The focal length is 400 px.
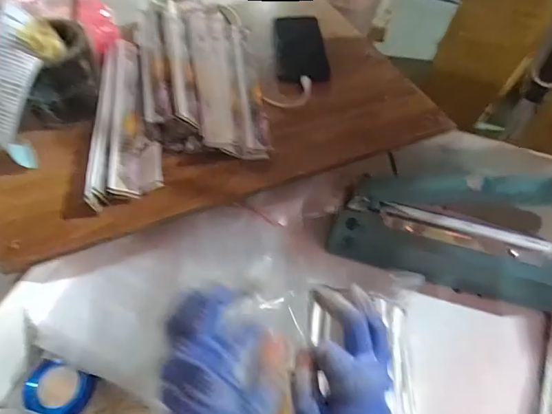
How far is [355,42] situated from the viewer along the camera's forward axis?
0.645 meters

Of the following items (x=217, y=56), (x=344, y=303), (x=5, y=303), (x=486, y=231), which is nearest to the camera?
(x=344, y=303)

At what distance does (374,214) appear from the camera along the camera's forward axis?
1.730ft

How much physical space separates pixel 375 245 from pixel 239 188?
222mm

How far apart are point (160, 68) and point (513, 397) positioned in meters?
0.586

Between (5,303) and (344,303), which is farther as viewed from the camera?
(5,303)

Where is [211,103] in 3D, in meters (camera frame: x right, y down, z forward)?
(-0.080, -0.129, 0.496)

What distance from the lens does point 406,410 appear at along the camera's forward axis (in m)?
0.423

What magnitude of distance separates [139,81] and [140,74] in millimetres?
12

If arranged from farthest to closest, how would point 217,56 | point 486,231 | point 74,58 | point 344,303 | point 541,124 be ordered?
point 541,124
point 217,56
point 486,231
point 74,58
point 344,303

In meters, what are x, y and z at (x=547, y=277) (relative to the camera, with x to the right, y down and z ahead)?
(0.343, 0.089, 0.502)

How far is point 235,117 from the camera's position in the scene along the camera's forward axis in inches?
19.59

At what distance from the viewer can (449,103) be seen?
1428mm

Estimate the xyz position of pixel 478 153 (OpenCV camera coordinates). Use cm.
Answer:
(28.6, -7.6, 56.1)

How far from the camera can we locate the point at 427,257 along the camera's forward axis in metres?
0.552

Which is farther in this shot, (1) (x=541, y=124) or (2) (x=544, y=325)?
(1) (x=541, y=124)

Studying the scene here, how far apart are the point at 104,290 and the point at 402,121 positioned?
1.375 feet

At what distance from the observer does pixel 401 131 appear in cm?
51.0

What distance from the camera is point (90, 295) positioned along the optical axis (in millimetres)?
444

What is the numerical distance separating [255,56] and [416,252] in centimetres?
37.2

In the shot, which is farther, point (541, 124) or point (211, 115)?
point (541, 124)

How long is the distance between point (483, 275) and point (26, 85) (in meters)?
0.606

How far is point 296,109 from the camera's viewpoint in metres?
0.532
